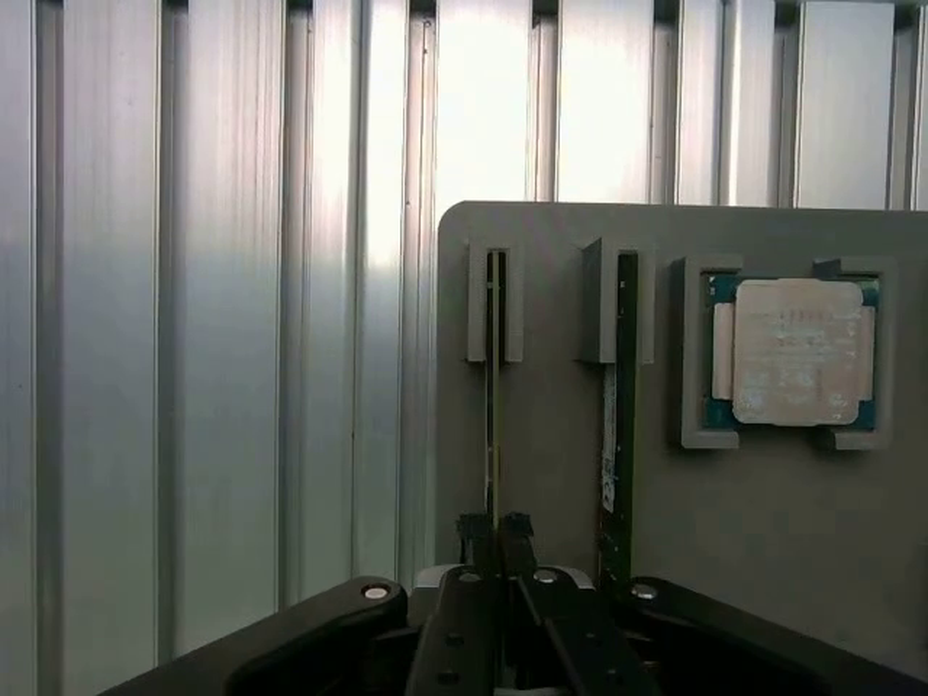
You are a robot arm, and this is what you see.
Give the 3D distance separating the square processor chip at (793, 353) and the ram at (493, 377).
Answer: Approx. 8.9 cm.
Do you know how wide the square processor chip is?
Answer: Approx. 4.0 cm.
